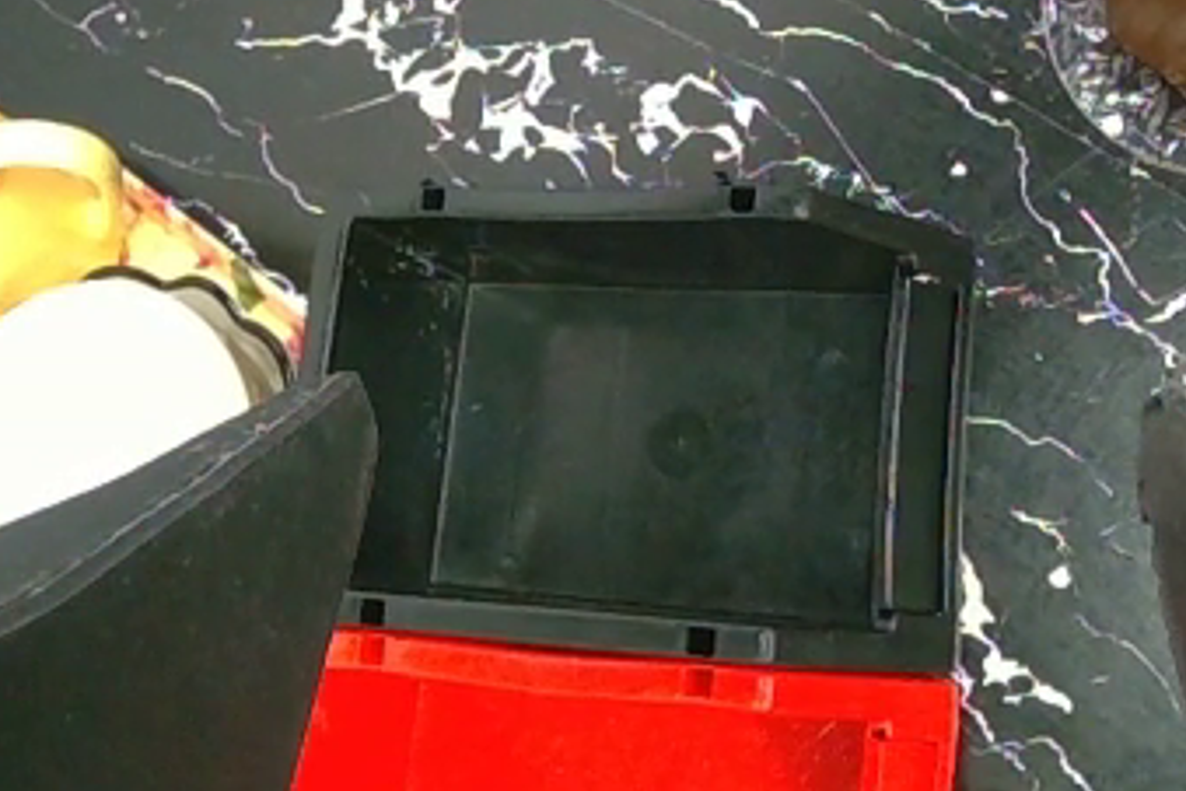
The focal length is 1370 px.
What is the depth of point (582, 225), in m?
0.378
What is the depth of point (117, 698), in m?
0.092
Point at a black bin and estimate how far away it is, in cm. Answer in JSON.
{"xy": [669, 414], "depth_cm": 42.7}
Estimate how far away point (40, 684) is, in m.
0.082
